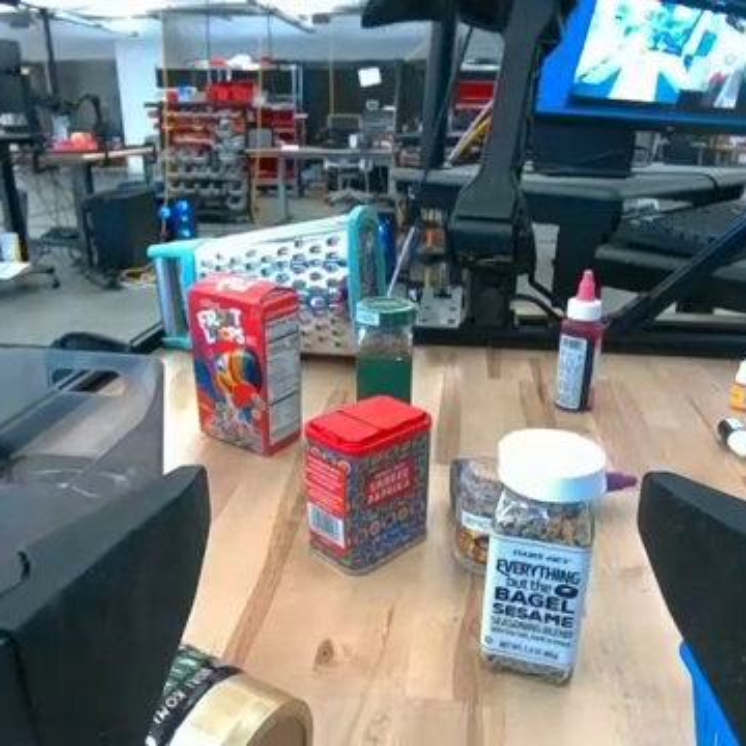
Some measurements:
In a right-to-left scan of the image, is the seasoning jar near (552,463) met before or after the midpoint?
Before
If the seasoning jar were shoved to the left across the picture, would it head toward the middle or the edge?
The middle
